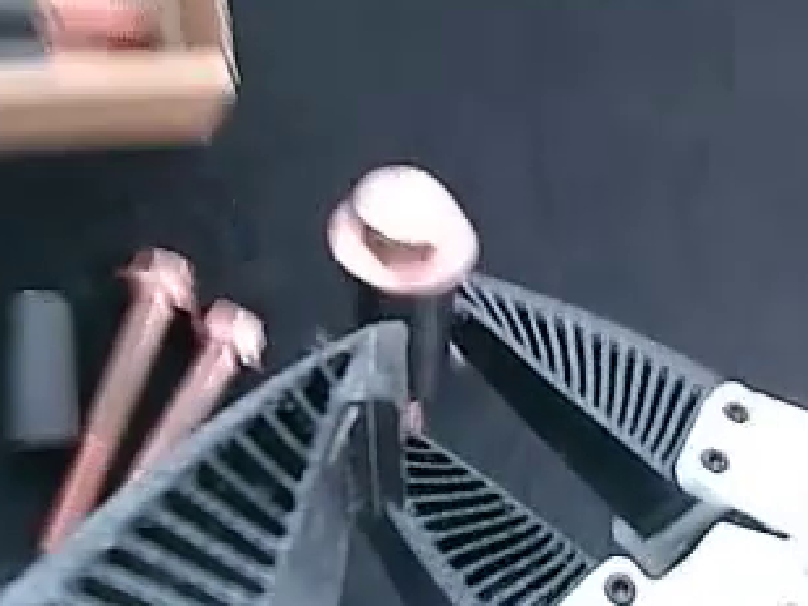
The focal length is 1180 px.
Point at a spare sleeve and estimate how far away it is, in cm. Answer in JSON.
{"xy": [40, 372], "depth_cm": 29.3}
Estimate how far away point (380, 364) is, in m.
0.123
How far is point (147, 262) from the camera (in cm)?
31.2
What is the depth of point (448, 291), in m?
0.200
